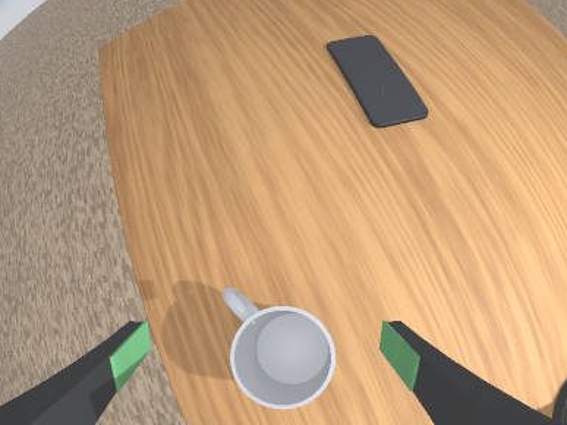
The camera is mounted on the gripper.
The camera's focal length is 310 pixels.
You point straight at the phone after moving 0.14m to the right and 0.21m up.
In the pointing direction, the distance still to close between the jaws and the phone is 0.24m.
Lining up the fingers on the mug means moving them 0.01m to the right and 0.08m down.
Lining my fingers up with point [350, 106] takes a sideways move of 0.10m to the right.
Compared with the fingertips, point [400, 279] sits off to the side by 0.13m to the right.
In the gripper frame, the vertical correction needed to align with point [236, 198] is 0.06m up.
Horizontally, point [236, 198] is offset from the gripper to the left.
